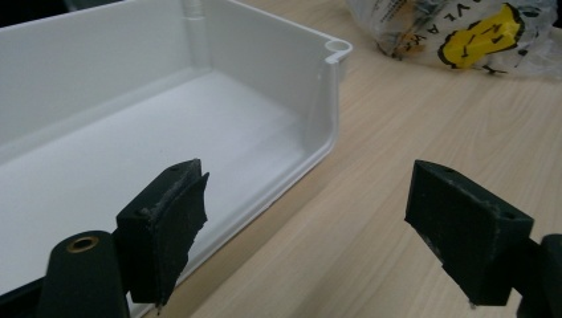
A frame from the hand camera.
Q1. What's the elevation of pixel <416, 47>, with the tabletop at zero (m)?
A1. Approximately 0.022 m.

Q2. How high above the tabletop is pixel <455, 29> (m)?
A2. Approximately 0.050 m.

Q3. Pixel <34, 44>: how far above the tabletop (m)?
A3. Approximately 0.065 m.

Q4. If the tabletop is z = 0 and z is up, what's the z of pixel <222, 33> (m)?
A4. Approximately 0.046 m.

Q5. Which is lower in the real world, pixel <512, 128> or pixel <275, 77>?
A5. Pixel <512, 128>.

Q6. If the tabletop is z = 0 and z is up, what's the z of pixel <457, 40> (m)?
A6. Approximately 0.038 m.

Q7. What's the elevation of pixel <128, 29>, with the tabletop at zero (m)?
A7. Approximately 0.057 m.

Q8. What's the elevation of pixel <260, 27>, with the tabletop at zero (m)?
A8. Approximately 0.067 m.

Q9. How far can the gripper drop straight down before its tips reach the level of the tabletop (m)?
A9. Approximately 0.082 m.

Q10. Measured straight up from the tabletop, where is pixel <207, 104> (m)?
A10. Approximately 0.000 m.

